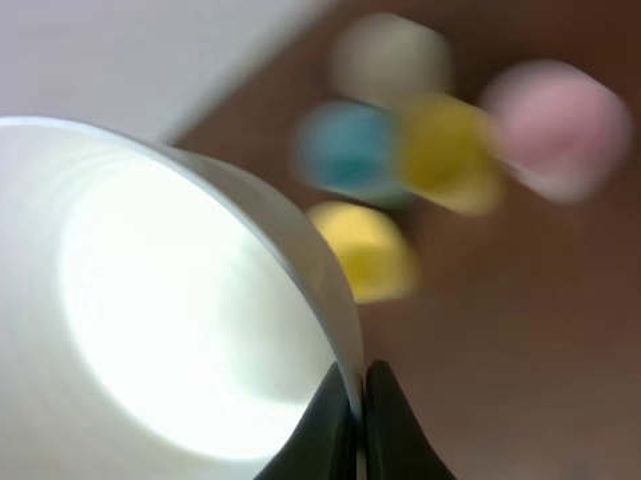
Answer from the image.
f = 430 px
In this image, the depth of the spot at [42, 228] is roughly 13 centimeters.
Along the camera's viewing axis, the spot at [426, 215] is 40 centimeters out.
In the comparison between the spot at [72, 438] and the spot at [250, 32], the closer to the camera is the spot at [72, 438].
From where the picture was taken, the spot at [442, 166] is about 32 centimeters away.
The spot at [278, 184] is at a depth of 50 centimeters.
